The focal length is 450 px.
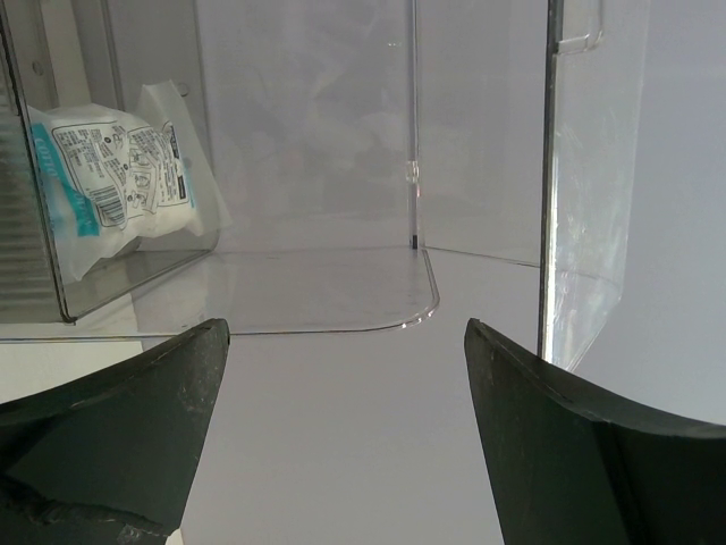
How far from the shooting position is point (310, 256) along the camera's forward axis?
0.323 m

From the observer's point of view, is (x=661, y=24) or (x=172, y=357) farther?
(x=661, y=24)

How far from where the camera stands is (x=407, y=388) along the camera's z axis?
506mm

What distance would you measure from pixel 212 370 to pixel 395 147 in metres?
0.230

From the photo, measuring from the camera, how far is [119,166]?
0.231m

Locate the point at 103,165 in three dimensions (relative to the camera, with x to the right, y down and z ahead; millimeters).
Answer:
(-131, -58, 222)

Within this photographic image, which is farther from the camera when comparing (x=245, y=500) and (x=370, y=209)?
(x=245, y=500)

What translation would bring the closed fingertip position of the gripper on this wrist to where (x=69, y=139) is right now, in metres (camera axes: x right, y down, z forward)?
(-0.132, -0.082, 0.057)

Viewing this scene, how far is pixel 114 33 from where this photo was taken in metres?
0.315

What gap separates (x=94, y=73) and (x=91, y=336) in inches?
8.77

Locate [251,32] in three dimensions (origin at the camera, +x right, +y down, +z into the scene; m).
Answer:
(-0.078, -0.173, 0.308)

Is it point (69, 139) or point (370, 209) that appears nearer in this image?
point (69, 139)

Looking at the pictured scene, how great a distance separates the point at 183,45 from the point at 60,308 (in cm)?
21.7

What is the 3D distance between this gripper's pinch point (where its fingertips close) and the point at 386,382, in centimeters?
37.4

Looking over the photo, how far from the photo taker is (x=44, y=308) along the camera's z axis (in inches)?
7.55

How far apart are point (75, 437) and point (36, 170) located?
0.154 metres

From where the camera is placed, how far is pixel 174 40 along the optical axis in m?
0.314

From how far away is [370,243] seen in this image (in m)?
0.338

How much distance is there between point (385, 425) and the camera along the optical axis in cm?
52.2

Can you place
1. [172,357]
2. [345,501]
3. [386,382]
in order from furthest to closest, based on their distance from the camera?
[345,501] → [386,382] → [172,357]

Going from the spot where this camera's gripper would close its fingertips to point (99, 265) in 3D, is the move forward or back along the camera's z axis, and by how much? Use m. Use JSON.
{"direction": "forward", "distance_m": 0.081}

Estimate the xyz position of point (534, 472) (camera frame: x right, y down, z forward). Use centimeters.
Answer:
(3.5, 3.9, 9.0)

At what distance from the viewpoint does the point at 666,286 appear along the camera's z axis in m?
0.386

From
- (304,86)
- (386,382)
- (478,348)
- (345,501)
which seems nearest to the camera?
(478,348)

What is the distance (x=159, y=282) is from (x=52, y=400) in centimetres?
20.2

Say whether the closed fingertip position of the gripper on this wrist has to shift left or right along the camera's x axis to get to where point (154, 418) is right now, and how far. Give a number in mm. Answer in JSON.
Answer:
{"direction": "left", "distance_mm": 40}

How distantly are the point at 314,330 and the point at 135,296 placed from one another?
0.379 feet
